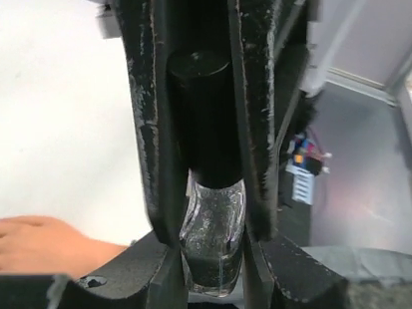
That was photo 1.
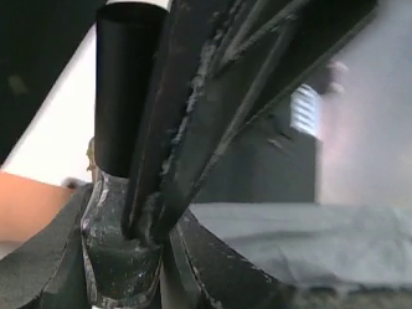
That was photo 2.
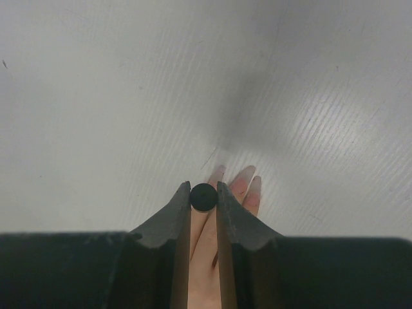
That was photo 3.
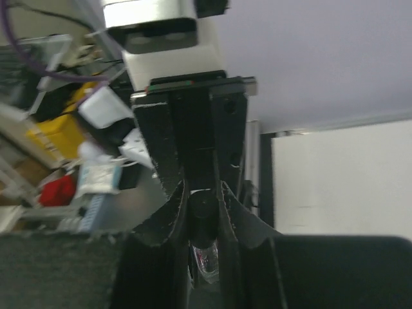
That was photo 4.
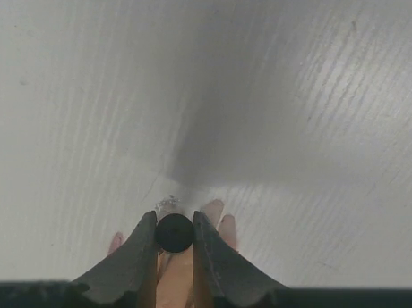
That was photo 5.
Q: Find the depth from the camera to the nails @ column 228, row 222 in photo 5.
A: 17 cm
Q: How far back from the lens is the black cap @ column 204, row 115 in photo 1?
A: 9 cm
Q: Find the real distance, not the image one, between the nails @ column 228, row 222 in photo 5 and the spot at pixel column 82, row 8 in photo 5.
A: 12 cm
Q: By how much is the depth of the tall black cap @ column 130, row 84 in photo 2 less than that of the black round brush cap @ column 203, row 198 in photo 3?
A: 3 cm
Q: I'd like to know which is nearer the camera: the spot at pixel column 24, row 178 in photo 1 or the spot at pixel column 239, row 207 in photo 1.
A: the spot at pixel column 239, row 207 in photo 1
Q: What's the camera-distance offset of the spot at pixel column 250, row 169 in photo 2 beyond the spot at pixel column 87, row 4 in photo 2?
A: 35 cm
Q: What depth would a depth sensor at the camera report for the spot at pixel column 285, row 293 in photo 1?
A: 6 cm
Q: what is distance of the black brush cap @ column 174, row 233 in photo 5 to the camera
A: 13 cm
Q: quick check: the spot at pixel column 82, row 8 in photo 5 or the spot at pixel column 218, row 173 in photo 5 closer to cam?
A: the spot at pixel column 82, row 8 in photo 5
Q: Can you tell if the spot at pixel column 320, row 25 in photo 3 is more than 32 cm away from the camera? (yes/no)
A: no
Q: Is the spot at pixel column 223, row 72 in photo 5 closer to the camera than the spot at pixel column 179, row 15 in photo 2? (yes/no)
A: no
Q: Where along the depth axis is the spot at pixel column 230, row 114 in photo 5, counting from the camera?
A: 15 cm
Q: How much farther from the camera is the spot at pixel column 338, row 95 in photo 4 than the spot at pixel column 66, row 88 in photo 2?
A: 17 cm
